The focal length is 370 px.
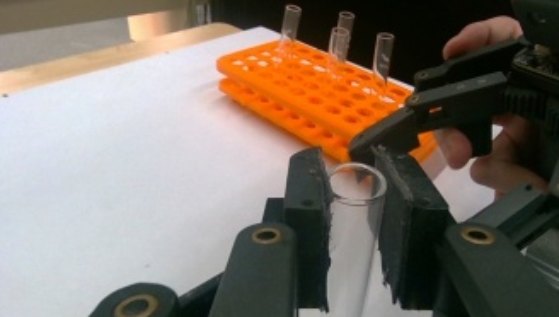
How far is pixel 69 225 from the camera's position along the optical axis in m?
0.276

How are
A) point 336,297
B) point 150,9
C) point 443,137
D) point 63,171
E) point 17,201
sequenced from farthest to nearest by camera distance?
point 150,9, point 63,171, point 17,201, point 443,137, point 336,297

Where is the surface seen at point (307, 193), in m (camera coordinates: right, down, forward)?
(0.007, 0.008, 0.085)

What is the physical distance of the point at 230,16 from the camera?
1482mm

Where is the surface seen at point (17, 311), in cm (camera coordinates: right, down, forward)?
(-15.1, 8.9, 22.2)

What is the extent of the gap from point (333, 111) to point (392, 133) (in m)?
0.177

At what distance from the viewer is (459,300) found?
0.069 metres

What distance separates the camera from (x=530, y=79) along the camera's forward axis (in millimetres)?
165

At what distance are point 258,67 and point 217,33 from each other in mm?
295

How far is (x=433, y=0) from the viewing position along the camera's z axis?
3.276ft

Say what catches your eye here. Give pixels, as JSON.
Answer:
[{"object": "glass tube", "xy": [351, 251]}]

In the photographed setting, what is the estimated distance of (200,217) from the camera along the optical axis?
0.292m

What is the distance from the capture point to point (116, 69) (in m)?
0.483

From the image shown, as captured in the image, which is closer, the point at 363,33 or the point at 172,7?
the point at 363,33

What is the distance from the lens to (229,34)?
669 millimetres

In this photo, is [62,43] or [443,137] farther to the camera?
[62,43]

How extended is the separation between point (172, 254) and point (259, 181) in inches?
4.01

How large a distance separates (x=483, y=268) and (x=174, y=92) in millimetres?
427
